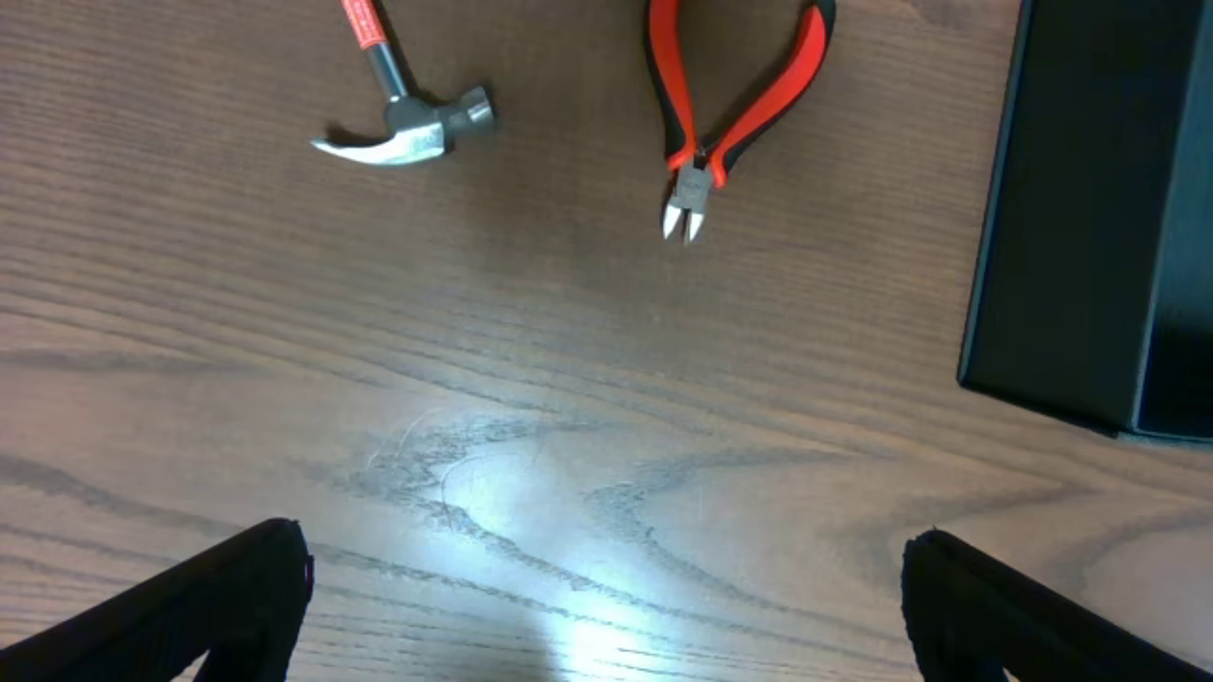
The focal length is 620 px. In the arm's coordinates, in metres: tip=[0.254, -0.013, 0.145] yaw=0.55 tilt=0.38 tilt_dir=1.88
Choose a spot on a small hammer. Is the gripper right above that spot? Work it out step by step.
Small hammer: at (427, 125)
Where the gripper would land: (572, 390)
Gap right in the picture ≈ -0.054 m
Gap up in the picture ≈ 0.100 m
Picture right, in the arm's axes = (cos(yaw), sin(yaw)) = (cos(0.55), sin(0.55)) = (0.853, 0.523)
Picture up, in the arm's axes = (-sin(yaw), cos(yaw)) = (-0.523, 0.853)
Move = gap right × picture right + gap up × picture up = -0.054 × (0.853, 0.523) + 0.100 × (-0.523, 0.853) = (-0.098, 0.057) m
Goal = tip + move = (0.254, -0.013) + (-0.098, 0.057) = (0.156, 0.044) m
Distance to move = √((-0.098)² + 0.057²) = 0.113 m
Lined up (within 0.02 m)? 0.113 ≥ 0.02, so no
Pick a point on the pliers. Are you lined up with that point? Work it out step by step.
Pliers: at (702, 160)
Where the gripper would land: (572, 390)
Gap right in the picture ≈ 0.049 m
Gap up in the picture ≈ 0.091 m
Picture right, in the arm's axes = (cos(yaw), sin(yaw)) = (cos(0.55), sin(0.55)) = (0.853, 0.523)
Picture up, in the arm's axes = (-sin(yaw), cos(yaw)) = (-0.523, 0.853)
Move = gap right × picture right + gap up × picture up = 0.049 × (0.853, 0.523) + 0.091 × (-0.523, 0.853) = (-0.006, 0.103) m
Goal = tip + move = (0.254, -0.013) + (-0.006, 0.103) = (0.248, 0.090) m
Distance to move = √((-0.006)² + 0.103²) = 0.103 m
Lined up (within 0.02 m)? 0.103 ≥ 0.02, so no
